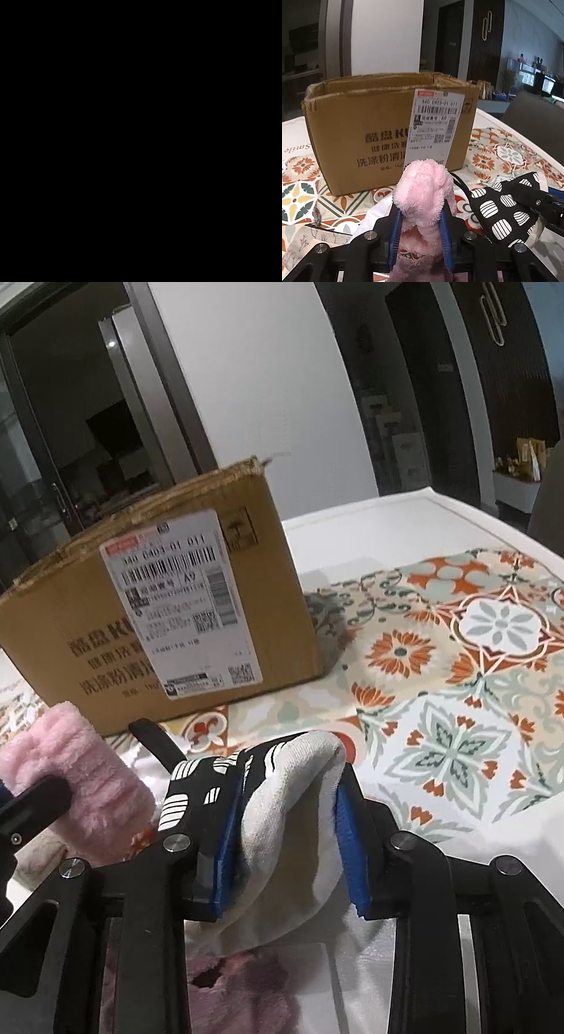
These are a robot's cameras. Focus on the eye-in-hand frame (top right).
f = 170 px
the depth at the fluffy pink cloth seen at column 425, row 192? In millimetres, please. I'd say 108 millimeters.
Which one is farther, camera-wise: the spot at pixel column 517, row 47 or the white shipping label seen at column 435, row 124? The spot at pixel column 517, row 47 is farther.
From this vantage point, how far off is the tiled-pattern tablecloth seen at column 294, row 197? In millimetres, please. The depth is 202 millimeters.
